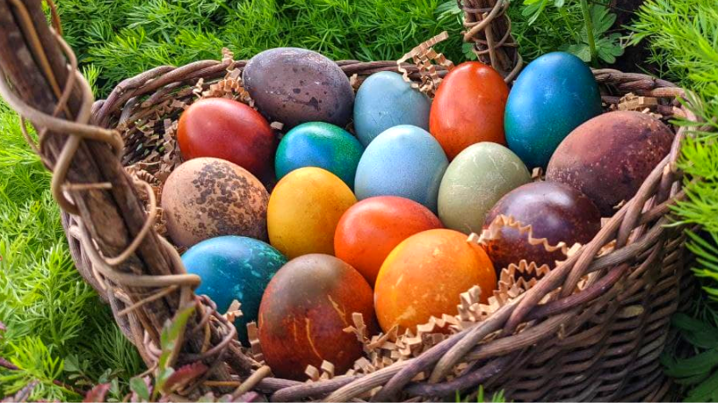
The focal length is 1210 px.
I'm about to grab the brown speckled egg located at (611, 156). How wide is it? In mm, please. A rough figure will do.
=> 37 mm
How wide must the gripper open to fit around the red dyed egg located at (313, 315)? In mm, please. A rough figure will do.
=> 45 mm
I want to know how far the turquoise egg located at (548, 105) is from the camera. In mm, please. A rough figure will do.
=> 544 mm
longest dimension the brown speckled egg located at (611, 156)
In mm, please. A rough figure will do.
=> 55 mm
